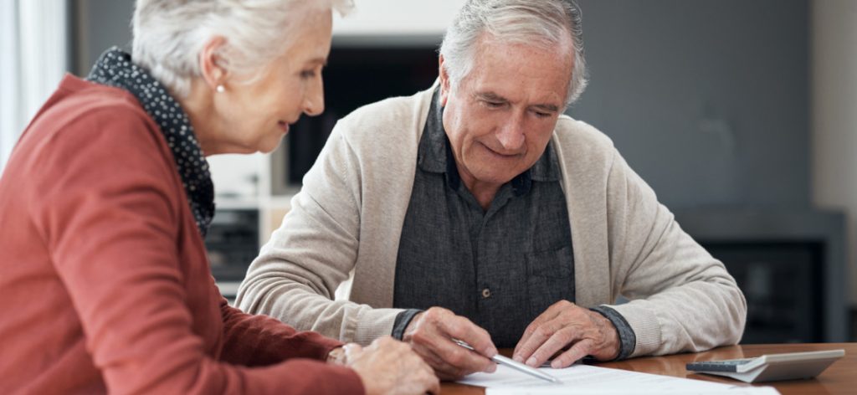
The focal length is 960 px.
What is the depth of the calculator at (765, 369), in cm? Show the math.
Opposite edges: (687, 370), (844, 357)
Actual size ≈ 20.9 cm
Size in the image = sqrt((844 - 687)^2 + (370 - 357)^2) = 158 px
Distance from the camera = focal length * actual size / size in the image = 960 * 20.9 / 158 = 127.0 cm
